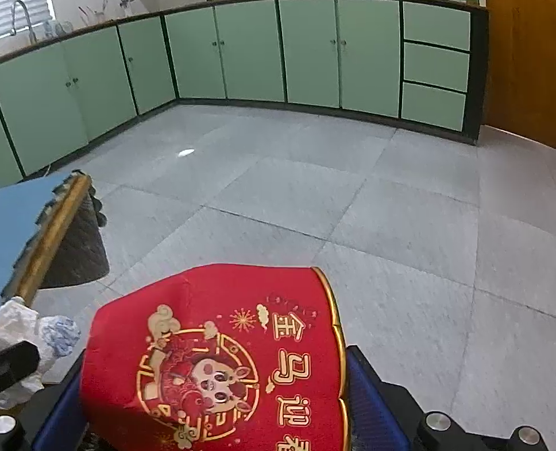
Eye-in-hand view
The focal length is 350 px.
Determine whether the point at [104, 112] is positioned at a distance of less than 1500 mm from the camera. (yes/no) No
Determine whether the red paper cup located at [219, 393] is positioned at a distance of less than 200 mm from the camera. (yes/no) Yes
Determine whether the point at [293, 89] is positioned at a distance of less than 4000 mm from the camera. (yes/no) Yes
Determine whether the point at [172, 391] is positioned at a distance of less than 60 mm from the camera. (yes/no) No
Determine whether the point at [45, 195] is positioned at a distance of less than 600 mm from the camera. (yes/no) Yes
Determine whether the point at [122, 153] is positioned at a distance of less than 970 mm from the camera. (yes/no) No
